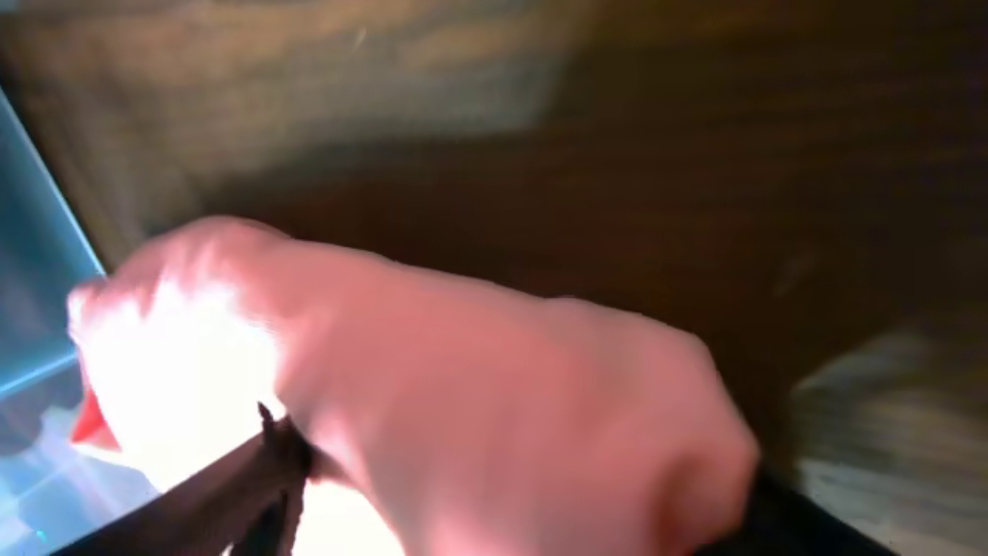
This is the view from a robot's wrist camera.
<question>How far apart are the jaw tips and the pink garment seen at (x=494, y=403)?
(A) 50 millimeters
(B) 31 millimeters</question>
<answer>B</answer>
